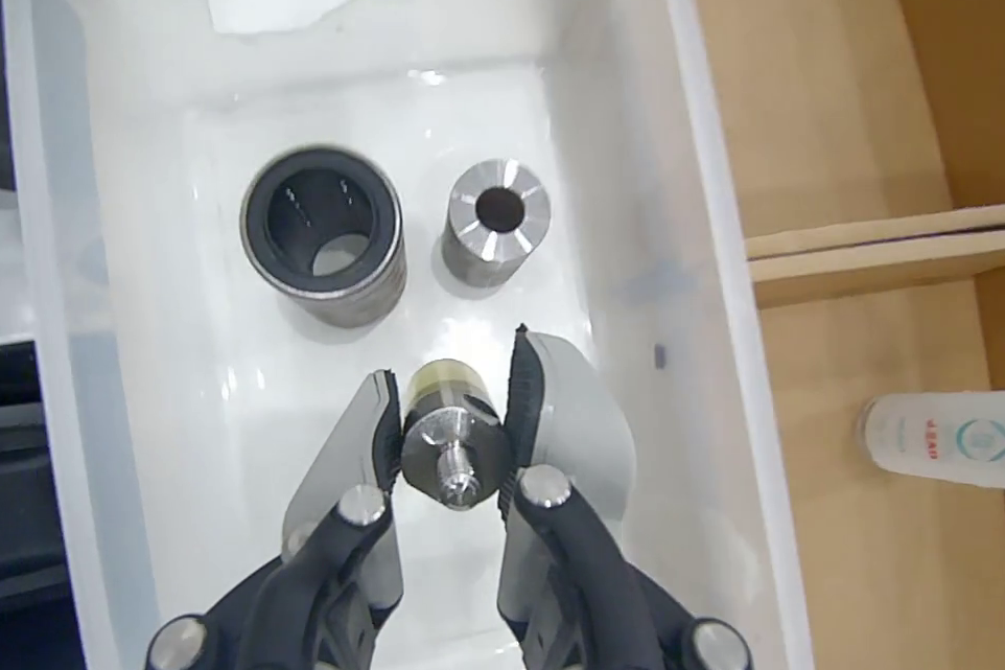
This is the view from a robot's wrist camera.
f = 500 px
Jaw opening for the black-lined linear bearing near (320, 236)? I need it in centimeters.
around 5.3 cm
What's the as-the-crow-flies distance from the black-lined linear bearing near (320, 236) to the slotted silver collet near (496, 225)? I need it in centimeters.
around 7.6 cm
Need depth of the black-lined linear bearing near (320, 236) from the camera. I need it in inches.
around 8.3 in
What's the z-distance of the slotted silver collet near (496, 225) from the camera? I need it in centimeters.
around 19.5 cm
